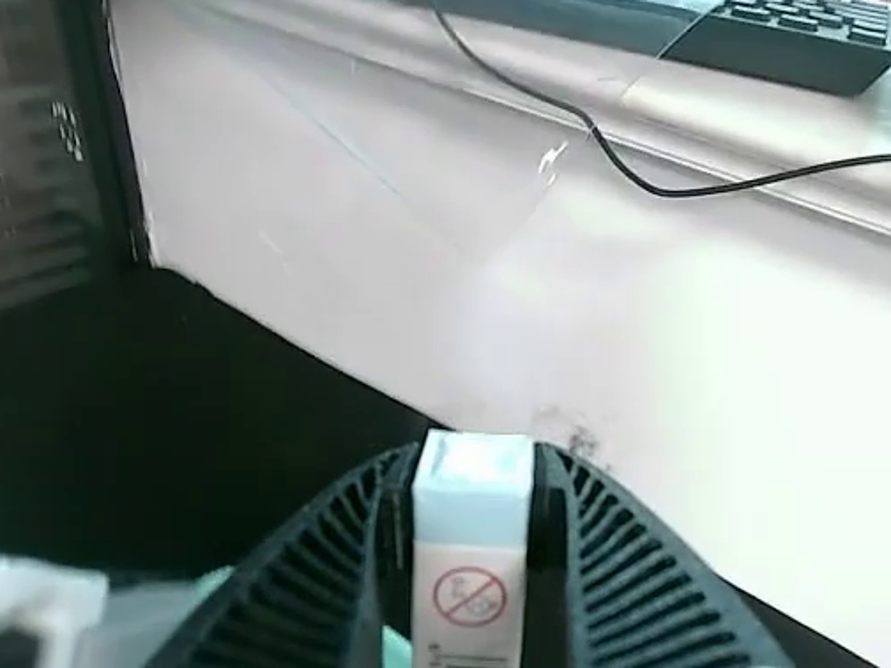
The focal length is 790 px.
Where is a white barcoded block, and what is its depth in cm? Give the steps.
Location: (471, 628)
Edge pixels: (412, 599), (524, 604)
Size in pixels = √((524 − 412)² + (604 − 599)²) = 112 px
Actual size ≈ 1.7 cm
Distance = focal length × actual size / size in pixels = 790 × 1.7 / 112 = 12.0 cm
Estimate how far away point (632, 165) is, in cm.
36.0
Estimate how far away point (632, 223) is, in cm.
38.9
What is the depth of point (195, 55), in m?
0.546
